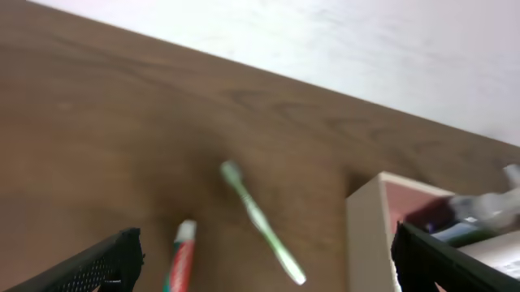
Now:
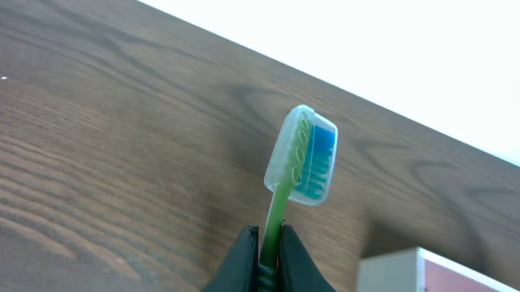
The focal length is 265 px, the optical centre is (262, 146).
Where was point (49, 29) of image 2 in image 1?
[84, 63]
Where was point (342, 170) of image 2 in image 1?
[322, 142]
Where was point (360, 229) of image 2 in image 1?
[342, 180]
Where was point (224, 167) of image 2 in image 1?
[239, 148]
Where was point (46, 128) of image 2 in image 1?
[105, 136]
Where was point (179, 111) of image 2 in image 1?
[197, 113]
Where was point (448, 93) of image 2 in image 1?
[388, 77]
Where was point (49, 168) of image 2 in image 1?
[116, 162]
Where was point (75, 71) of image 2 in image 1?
[113, 93]
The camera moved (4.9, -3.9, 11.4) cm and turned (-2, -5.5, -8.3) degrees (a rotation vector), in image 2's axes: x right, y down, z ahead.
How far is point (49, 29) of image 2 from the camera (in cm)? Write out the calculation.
In image 1: (84, 63)
Lens distortion: small
Corrected for the turn = (84, 63) rotated by (2, 5.5, 8.3) degrees = (130, 35)
Disparity in x = 130 - 49 = 81 px
Pixels from centre = 130 - 262 = -132 px
Depth = (focal length · move right - pixels from centre · move ahead) / disparity = (265 · 4.9 - (-132) · 11.4) / 81 = (1298.5 - (-1504.8)) / 81 = 2803.3 / 81 = 34.6 cm
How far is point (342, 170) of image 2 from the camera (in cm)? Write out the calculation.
In image 1: (322, 142)
Lens distortion: small
Corrected for the turn = (322, 142) rotated by (2, 5.5, 8.3) degrees = (350, 143)
Disparity in y = 143 - 170 = -27 px
Pixels from centre = 143 - 146 = -3 px
Depth = (focal length · move down - pixels from centre · move ahead) / disparity = (265 · (-3.9) - (-3) · 11.4) / (-27) = (-1033.5 - (-34.2)) / (-27) = -999.3 / (-27) = 37.0 cm
